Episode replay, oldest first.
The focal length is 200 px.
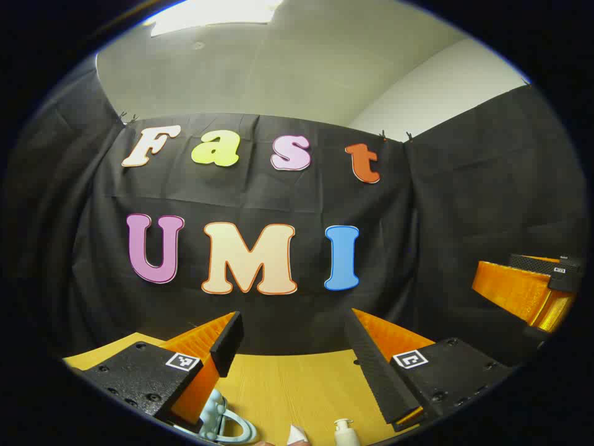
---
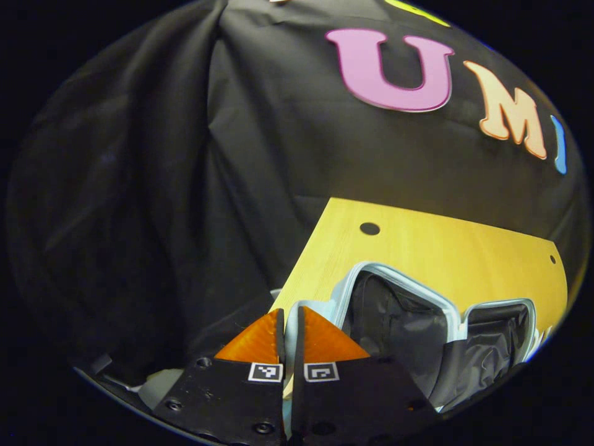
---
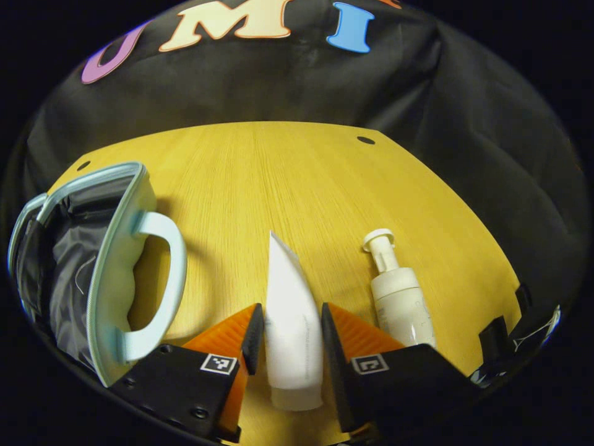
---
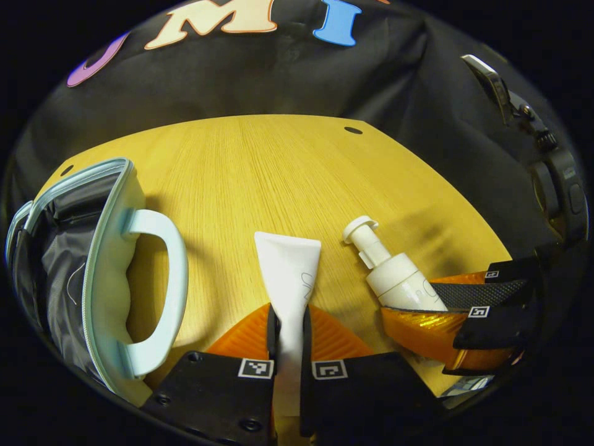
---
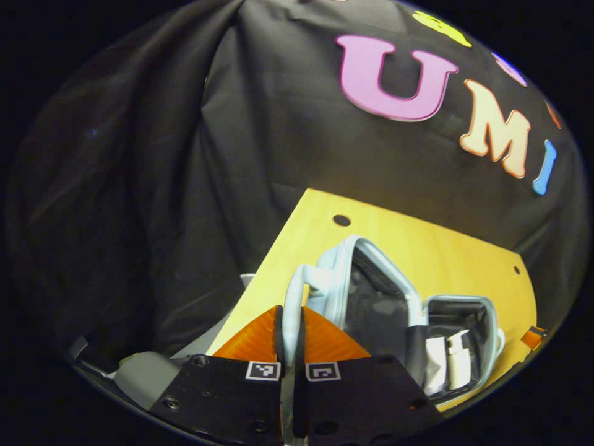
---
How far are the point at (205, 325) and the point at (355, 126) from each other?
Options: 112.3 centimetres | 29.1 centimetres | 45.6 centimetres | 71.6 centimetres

112.3 centimetres

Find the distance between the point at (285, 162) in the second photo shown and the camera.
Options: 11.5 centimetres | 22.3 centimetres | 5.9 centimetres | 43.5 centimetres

43.5 centimetres

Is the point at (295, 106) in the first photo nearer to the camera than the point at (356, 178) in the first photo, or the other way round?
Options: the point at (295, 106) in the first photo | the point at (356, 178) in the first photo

the point at (356, 178) in the first photo

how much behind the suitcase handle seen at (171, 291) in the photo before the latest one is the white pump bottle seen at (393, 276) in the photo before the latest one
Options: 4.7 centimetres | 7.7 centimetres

4.7 centimetres

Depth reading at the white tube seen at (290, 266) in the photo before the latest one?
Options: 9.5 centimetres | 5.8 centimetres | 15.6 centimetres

15.6 centimetres

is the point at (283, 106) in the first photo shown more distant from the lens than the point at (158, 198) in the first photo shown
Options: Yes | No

Yes

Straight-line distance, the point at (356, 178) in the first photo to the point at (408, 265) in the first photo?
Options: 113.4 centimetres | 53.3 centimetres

53.3 centimetres

